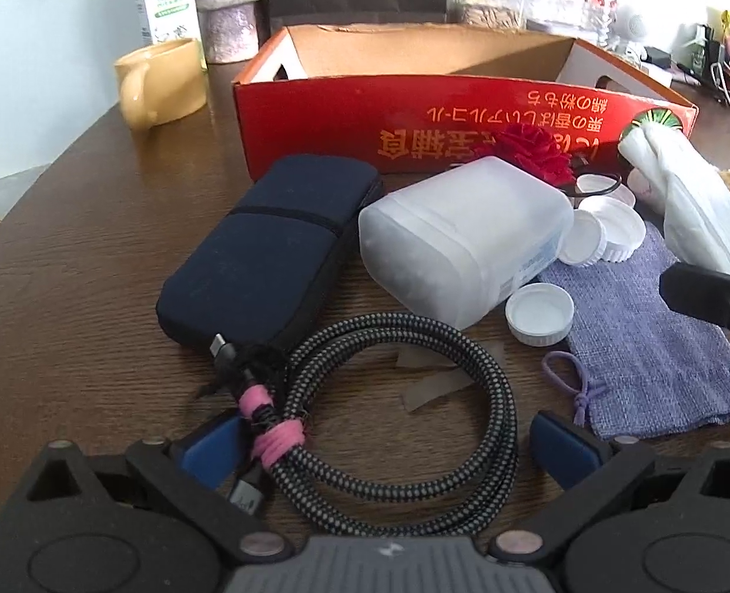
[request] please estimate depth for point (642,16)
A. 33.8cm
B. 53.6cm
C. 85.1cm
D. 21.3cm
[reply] B. 53.6cm
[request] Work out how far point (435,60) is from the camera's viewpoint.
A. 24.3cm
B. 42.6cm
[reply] B. 42.6cm
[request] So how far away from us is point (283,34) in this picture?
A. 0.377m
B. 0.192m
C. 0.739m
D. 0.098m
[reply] A. 0.377m
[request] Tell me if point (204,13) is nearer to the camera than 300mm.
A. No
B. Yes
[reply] A. No
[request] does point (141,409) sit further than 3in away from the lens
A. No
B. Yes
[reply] B. Yes
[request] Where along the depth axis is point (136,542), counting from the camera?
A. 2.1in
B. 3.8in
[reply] A. 2.1in
